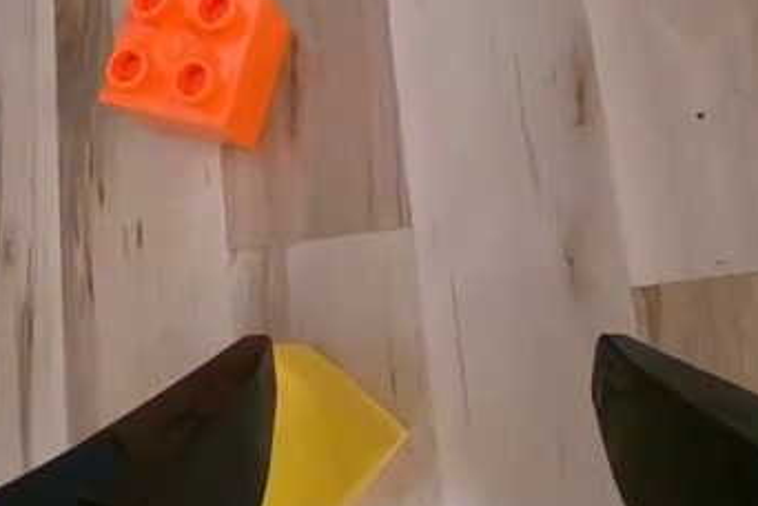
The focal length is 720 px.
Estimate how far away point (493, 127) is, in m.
0.159
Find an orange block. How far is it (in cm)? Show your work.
Pixel: (196, 54)
Opposite edges: (123, 28), (279, 78)
Apparent span = √((279 − 123)² + (78 − 28)²) = 164 px
Actual span ≈ 3.6 cm
Distance = focal length × actual span / apparent span = 720 × 3.6 / 164 = 15.8 cm
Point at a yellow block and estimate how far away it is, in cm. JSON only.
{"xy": [320, 473], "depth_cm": 12.8}
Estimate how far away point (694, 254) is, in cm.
14.7
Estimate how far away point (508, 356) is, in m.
0.152
